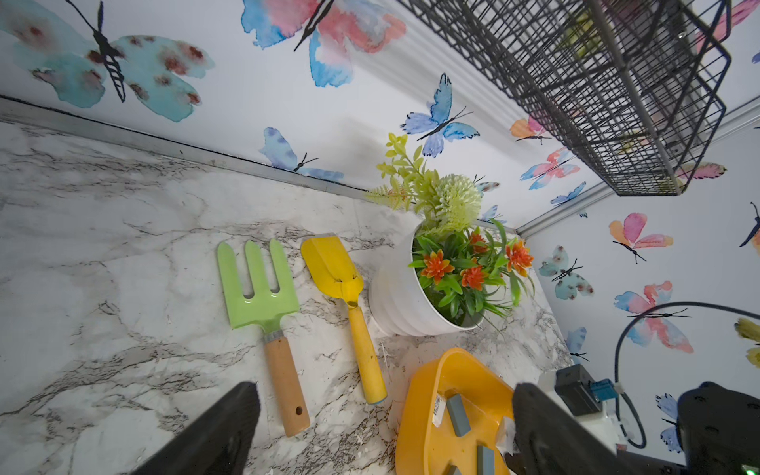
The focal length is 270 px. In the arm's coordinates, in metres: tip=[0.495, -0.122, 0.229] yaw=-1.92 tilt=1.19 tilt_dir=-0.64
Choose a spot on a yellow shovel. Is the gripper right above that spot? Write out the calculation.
Yellow shovel: pixel (339, 281)
Spot straight below the gripper: (240, 426)
Offset right in the picture ≈ 0.063 m
Offset up in the picture ≈ 0.139 m
Picture right, in the arm's axes = (cos(yaw), sin(yaw)) = (cos(-1.92), sin(-1.92)) = (-0.342, -0.940)
Picture up, in the arm's axes = (-sin(yaw), cos(yaw)) = (0.940, -0.342)
Move = offset right * picture right + offset up * picture up = 0.063 * (-0.342, -0.940) + 0.139 * (0.940, -0.342) = (0.109, -0.107) m
Target = tip + move = (0.495, -0.122) + (0.109, -0.107) = (0.604, -0.229) m
Length of the move = sqrt(0.109^2 + (-0.107)^2) = 0.153 m
Lined up (within 0.02 m)? 0.153 >= 0.02, so no
